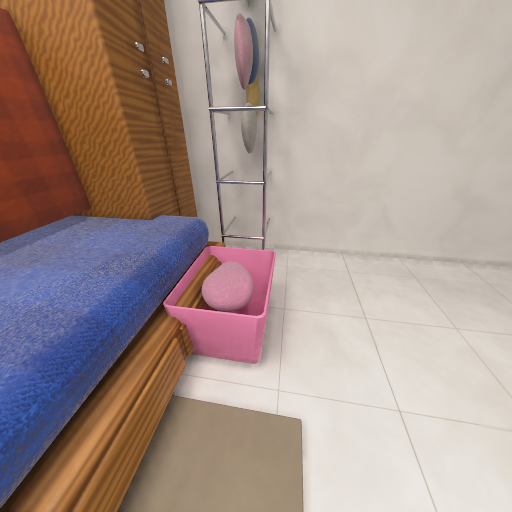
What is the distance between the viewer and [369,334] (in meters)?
1.189

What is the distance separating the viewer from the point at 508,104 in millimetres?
1279

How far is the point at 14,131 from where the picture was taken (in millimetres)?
908

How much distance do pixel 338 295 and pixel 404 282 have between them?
1.863 ft

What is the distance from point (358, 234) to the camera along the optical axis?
6.053 ft

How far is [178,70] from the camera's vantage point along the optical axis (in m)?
1.457

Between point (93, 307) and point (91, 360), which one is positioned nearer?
point (91, 360)

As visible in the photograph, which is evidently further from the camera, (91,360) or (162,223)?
(162,223)

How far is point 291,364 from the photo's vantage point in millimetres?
1038

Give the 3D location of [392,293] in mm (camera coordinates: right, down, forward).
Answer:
(968, 266, 1485)

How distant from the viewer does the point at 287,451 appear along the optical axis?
2.441 ft

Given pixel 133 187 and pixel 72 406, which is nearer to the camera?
pixel 72 406

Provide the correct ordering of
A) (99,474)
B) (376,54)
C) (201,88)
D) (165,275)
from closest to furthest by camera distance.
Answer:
(99,474)
(165,275)
(376,54)
(201,88)

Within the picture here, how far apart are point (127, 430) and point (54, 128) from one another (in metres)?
1.411

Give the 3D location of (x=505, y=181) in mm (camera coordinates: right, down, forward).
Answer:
(1761, -526, 1478)

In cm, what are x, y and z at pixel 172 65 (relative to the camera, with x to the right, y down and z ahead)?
(-54.9, -125.2, 137.6)

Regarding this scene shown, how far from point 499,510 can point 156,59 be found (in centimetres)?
240.4

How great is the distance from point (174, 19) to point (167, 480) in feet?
7.658

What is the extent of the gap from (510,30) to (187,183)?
211.2 cm

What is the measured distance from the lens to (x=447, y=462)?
731mm

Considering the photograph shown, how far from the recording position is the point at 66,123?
3.539 ft

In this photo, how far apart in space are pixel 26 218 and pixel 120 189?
42.9 centimetres

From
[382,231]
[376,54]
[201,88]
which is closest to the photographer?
[376,54]
